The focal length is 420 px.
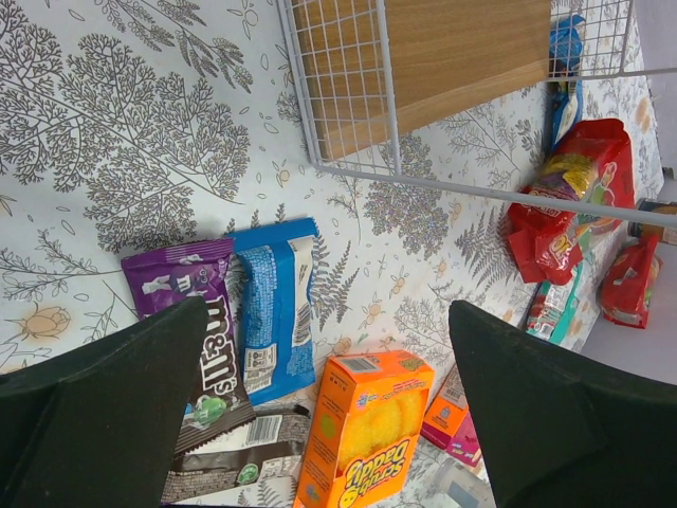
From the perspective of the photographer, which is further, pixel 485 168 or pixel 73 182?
pixel 485 168

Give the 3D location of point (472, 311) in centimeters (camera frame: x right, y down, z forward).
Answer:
(4.4, 1.7, 12.7)

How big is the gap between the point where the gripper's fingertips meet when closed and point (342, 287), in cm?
19.2

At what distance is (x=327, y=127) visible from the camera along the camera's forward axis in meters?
0.269

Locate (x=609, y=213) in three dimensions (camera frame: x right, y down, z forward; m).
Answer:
(0.101, -0.016, 0.148)

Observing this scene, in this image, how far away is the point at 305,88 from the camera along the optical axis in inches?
10.41

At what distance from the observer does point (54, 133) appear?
7.72 inches

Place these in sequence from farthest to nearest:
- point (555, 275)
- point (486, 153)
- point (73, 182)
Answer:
point (555, 275) > point (486, 153) > point (73, 182)

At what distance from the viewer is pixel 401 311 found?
39.8cm

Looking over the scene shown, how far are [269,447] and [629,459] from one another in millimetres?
299

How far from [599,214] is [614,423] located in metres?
0.113

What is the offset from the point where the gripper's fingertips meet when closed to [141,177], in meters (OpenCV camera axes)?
(-0.102, -0.062, 0.075)

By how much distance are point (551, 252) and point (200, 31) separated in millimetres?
432

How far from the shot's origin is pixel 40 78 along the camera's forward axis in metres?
0.187

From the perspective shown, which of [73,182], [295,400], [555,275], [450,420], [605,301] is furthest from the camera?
[605,301]

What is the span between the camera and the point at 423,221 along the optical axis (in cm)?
38.2

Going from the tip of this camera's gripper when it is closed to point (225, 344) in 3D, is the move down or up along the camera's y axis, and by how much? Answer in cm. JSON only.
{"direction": "down", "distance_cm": 3.8}

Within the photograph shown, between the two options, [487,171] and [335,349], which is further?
[487,171]

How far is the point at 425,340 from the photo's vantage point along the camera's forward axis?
0.438m

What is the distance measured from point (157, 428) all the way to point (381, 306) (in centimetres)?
28.4

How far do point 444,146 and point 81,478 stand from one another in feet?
1.178

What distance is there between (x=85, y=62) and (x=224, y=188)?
0.309ft

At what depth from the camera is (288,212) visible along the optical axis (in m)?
0.289

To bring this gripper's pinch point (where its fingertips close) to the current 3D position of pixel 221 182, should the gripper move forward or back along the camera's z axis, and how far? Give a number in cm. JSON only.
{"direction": "forward", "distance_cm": 10.4}

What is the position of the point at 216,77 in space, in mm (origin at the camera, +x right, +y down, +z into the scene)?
(-65, -102, 234)

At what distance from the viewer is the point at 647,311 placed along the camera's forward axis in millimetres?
728

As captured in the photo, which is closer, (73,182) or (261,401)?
(73,182)
